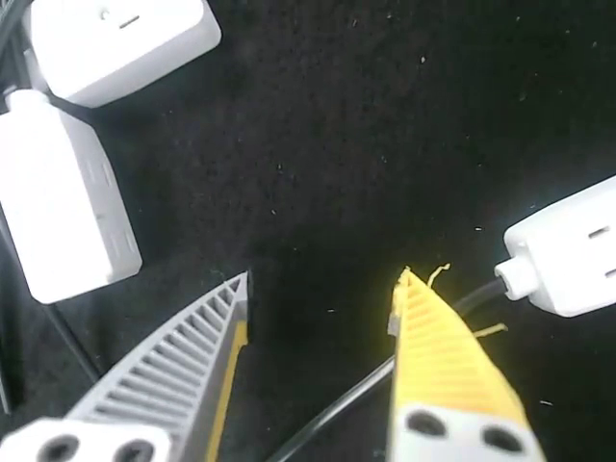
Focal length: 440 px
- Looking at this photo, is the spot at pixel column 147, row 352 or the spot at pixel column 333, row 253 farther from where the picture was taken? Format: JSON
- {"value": "spot at pixel column 333, row 253"}
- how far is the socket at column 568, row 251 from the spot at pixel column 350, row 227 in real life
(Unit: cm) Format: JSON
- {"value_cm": 6.2}
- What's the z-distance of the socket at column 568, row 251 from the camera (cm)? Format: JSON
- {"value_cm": 12.4}
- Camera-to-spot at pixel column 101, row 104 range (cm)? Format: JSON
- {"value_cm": 13.5}
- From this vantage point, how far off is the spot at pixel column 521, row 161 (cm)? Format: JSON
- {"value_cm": 14.1}
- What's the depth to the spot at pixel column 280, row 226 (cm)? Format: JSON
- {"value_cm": 14.0}
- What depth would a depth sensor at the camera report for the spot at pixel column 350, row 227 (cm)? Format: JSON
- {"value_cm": 14.1}
